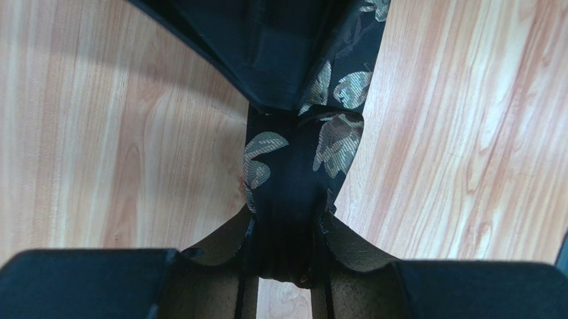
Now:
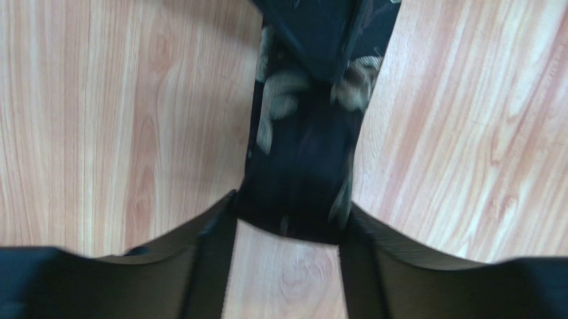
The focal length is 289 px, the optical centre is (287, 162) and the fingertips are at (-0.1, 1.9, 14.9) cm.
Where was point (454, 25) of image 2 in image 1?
[430, 66]
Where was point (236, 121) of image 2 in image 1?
[225, 150]
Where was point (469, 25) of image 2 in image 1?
[443, 67]
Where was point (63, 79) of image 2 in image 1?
[43, 104]
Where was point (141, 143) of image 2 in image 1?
[125, 172]
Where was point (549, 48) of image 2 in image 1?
[510, 89]
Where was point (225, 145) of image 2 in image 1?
[213, 175]
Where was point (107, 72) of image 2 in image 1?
[92, 99]
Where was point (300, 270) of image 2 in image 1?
[287, 303]
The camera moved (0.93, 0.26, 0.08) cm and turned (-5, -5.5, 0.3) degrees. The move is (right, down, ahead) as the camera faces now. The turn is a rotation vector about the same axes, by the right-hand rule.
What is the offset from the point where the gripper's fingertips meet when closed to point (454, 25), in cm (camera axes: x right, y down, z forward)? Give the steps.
Match in image 1: (430, 66)
Lens distortion: small
With the camera's turn undone = (430, 66) rotated by (5, 5.5, -0.3) degrees = (472, 30)
Shift in x = 472 - 454 = 18 px
Pixels from centre = 472 - 287 = 185 px
Depth = (focal length * move right - pixels from centre * move ahead) / shift = (289 * 0.93 - 185 * 0.08) / 18 = (268.77 - 14.8) / 18 = 253.97 / 18 = 14.1 cm
Right of the camera = (x - centre x) * depth / focal length = (454 - 287) * 14.1 / 289 = 8.1 cm
Down from the camera = (y - centre y) * depth / focal length = (25 - 162) * 14.1 / 289 = -6.7 cm
Offset = (right, down, depth) - fingertips = (8.1, -6.7, 14.1) - (-0.1, 1.9, 14.9) = (8.2, -8.6, -0.8) cm
Would closing now pinch that exact spot? no
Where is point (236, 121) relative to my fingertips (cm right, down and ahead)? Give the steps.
Match in image 1: (225, 150)
Lens distortion: small
With the camera's turn undone = (225, 150) rotated by (5, 5.5, -0.3) degrees = (253, 125)
Shift in x = 253 - 236 = 17 px
Pixels from centre = 253 - 287 = -34 px
Depth = (focal length * move right - pixels from centre * move ahead) / shift = (289 * 0.93 - (-34) * 0.08) / 17 = (268.77 - (-2.72)) / 17 = 271.49 / 17 = 16.0 cm
Right of the camera = (x - centre x) * depth / focal length = (236 - 287) * 16.0 / 289 = -2.8 cm
Down from the camera = (y - centre y) * depth / focal length = (121 - 162) * 16.0 / 289 = -2.3 cm
Offset = (right, down, depth) - fingertips = (-2.8, -2.3, 16.0) - (-0.1, 1.9, 14.9) = (-2.7, -4.2, 1.1) cm
Would closing now pinch that exact spot? no
